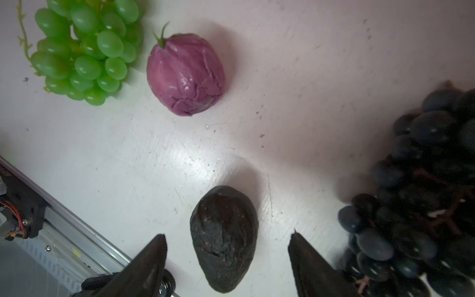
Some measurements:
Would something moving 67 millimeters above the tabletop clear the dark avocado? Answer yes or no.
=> Yes
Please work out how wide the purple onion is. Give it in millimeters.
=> Approx. 60 millimeters
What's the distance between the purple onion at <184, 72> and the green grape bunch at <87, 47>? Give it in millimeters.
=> Approx. 104 millimeters
